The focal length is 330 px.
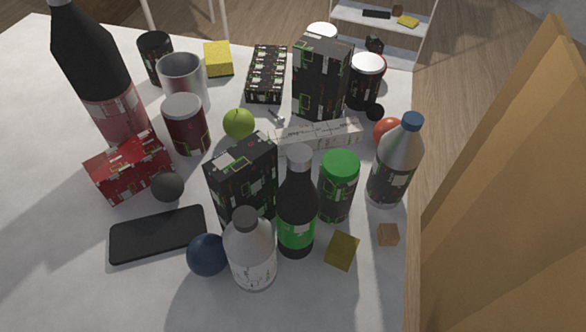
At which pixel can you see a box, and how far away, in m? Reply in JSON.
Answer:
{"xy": [318, 134], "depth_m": 0.662}

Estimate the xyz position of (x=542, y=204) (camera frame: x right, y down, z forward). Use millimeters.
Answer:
(435, 67, 581)

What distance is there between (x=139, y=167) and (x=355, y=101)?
1.496 feet

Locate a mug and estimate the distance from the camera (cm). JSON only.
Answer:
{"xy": [186, 82], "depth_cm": 65.8}

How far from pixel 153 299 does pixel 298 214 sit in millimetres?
264

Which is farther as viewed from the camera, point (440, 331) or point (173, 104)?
point (440, 331)

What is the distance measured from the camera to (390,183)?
538 millimetres

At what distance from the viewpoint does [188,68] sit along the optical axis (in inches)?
28.60

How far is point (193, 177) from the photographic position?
638 millimetres

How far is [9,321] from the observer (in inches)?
18.76

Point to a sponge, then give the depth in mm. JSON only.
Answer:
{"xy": [218, 59], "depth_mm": 805}

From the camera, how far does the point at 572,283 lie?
0.48 m

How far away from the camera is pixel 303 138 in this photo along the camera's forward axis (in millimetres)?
655

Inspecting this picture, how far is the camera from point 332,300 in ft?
1.65

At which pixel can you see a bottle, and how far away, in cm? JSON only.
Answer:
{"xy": [251, 250], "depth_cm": 40.5}

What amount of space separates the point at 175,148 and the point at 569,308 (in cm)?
69.7

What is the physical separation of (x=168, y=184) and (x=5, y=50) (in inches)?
28.33

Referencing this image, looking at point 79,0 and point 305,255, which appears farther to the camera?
point 79,0

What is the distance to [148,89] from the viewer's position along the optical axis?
795 mm

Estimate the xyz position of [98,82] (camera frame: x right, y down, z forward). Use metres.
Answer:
(-0.298, -0.128, 0.512)

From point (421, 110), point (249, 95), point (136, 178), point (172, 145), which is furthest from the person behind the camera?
point (421, 110)
